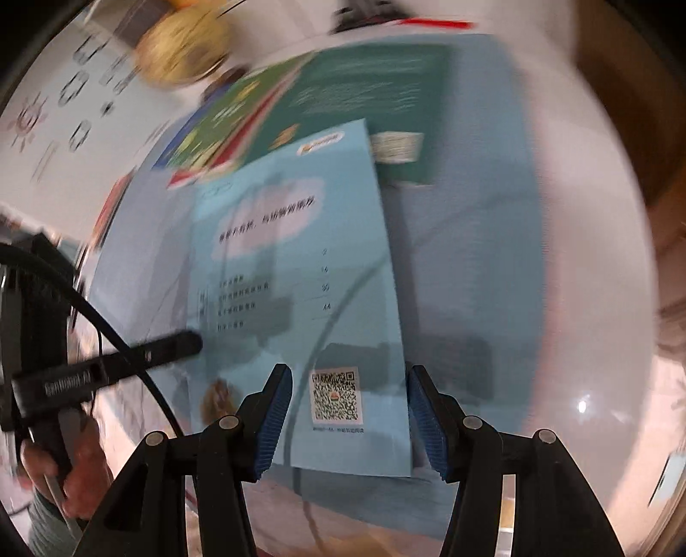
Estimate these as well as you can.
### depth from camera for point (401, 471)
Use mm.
Along the camera's viewing axis, point (401, 471) is 130 millimeters out.

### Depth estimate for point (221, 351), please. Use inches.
The distance from the camera to point (221, 351) is 7.7 inches.

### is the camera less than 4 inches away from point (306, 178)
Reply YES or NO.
NO

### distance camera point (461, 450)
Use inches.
The distance between the lens and point (461, 450) is 2.6 inches.

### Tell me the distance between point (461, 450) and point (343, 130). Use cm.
The real-world distance between point (461, 450) and point (343, 130) is approximately 23.4 centimeters.

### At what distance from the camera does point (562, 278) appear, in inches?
Seen from the camera, point (562, 278) lies at a depth of 4.9 inches.

